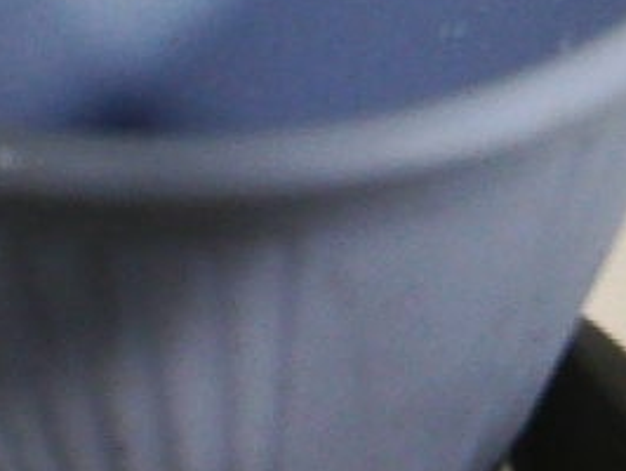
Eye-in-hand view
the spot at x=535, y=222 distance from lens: 0.072 metres.
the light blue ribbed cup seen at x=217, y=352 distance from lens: 0.070 metres.
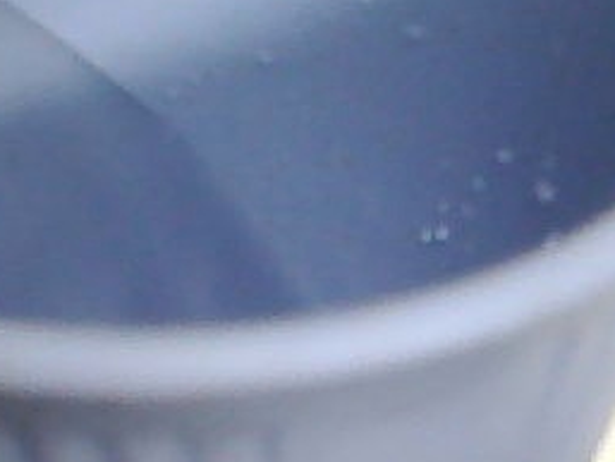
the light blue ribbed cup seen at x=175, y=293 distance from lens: 0.140 metres.
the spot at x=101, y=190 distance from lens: 0.130 metres.
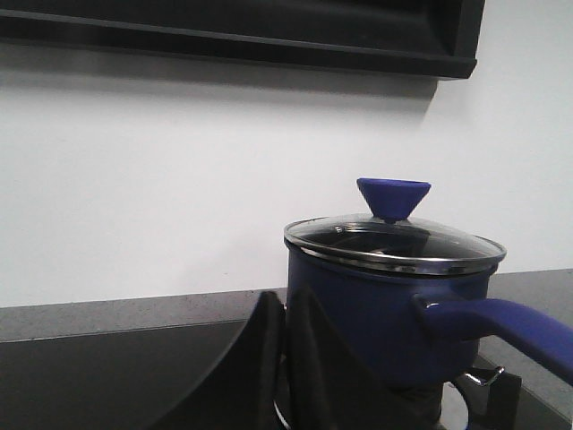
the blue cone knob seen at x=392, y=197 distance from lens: 0.344 metres.
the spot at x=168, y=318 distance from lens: 0.523 metres.
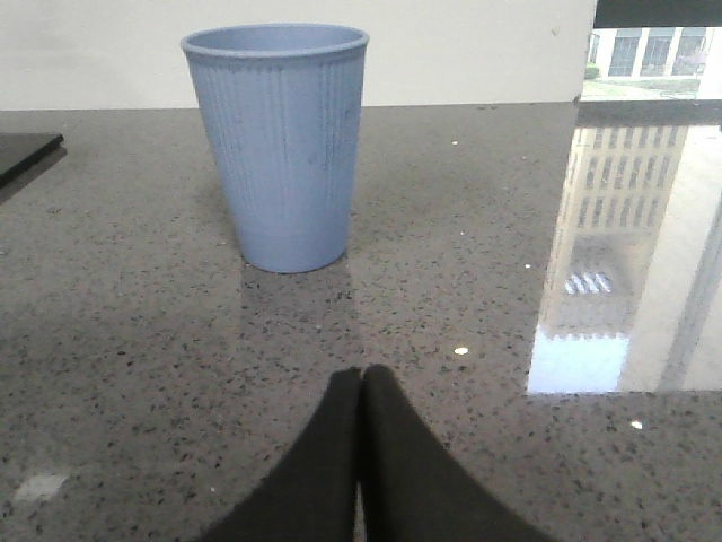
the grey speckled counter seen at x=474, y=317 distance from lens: 0.244 metres.
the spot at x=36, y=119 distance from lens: 0.518 metres.
